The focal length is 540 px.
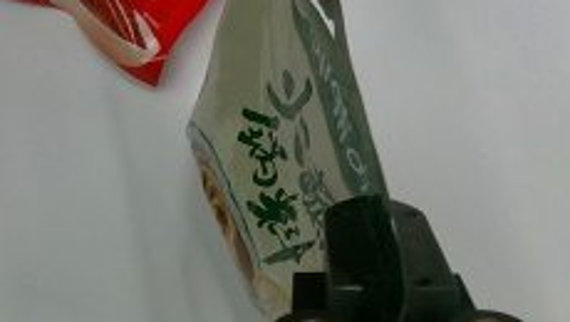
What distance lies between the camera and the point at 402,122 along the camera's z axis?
286 mm

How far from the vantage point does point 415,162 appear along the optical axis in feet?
0.919

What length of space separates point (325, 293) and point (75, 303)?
0.622 feet

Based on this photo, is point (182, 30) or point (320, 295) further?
point (182, 30)

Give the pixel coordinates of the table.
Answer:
[568,97]

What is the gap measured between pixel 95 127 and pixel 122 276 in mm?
72

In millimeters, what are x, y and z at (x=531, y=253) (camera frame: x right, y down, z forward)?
(130, 49, 273)

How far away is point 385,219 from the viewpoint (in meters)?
0.091

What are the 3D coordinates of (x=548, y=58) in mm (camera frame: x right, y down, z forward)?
(155, -60, 311)

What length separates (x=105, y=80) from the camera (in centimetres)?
27.2

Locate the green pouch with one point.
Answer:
(283,159)

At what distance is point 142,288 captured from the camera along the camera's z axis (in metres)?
0.244

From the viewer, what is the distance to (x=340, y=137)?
0.334 ft

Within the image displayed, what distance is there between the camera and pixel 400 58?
0.298 m

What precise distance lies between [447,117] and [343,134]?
206mm

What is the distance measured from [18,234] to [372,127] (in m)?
0.176

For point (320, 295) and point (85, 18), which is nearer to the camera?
point (320, 295)

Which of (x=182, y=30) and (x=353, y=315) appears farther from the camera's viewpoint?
(x=182, y=30)

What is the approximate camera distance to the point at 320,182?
12.0 centimetres
